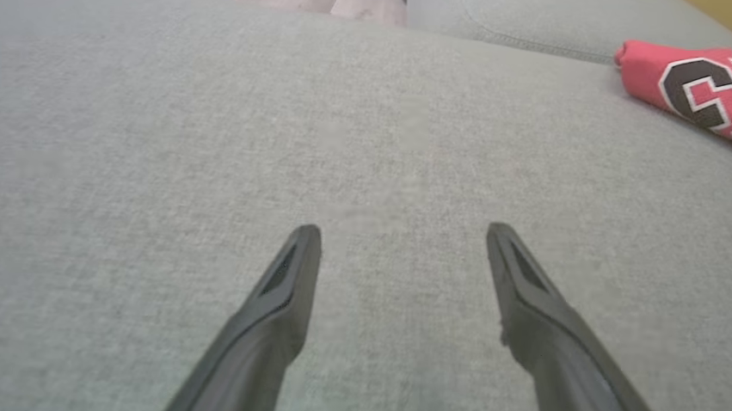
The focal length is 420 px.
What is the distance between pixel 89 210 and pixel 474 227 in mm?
145

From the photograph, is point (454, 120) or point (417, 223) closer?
point (417, 223)

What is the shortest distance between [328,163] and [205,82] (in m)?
0.093

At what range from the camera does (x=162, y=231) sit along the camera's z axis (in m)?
0.154

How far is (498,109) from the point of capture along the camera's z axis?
0.793ft

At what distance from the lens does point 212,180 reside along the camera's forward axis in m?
0.175

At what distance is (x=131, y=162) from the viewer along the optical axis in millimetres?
178

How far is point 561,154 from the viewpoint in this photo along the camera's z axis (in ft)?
0.698

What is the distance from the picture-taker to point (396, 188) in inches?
7.13

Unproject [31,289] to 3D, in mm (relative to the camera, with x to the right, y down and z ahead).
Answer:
(-103, 26, 135)

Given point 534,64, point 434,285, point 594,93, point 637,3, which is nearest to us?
point 434,285

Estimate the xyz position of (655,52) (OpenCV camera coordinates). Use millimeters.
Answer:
(198, -105, 267)

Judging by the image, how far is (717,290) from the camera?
0.157 m

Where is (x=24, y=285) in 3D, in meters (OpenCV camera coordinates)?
(-0.106, 0.025, 0.135)

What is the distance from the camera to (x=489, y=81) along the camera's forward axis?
0.272 m

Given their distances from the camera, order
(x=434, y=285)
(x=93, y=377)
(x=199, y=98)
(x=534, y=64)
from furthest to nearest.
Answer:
(x=534, y=64) → (x=199, y=98) → (x=434, y=285) → (x=93, y=377)

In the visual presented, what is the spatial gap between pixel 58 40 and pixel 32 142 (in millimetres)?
110

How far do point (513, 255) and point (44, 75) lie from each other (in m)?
0.250

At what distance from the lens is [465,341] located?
134mm

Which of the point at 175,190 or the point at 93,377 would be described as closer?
the point at 93,377

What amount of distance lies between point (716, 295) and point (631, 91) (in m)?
0.181

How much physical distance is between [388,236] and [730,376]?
0.428ft
